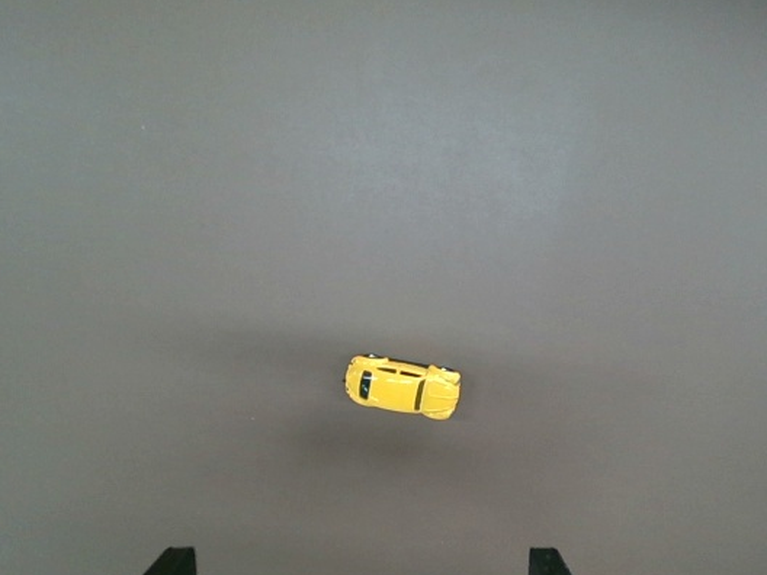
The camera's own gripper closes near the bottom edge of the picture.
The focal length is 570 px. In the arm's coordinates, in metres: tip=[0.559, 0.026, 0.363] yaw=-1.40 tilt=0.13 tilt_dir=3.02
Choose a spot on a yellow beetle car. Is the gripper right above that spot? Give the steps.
Yellow beetle car: at (376, 382)
Spot straight below the gripper: (403, 327)
Gap right in the picture ≈ -0.024 m
Gap up in the picture ≈ -0.043 m
Picture right, in the arm's axes = (cos(yaw), sin(yaw)) = (cos(-1.40), sin(-1.40)) = (0.170, -0.985)
Picture up, in the arm's axes = (-sin(yaw), cos(yaw)) = (0.985, 0.170)
Move = gap right * picture right + gap up * picture up = -0.024 * (0.170, -0.985) + (-0.043) * (0.985, 0.170) = (-0.046, 0.016) m
New position = tip + move = (0.559, 0.026) + (-0.046, 0.016) = (0.513, 0.042) m
Distance to move = sqrt((-0.046)^2 + 0.016^2) = 0.049 m
Lined up (within 0.02 m)? 0.049 >= 0.02, so no
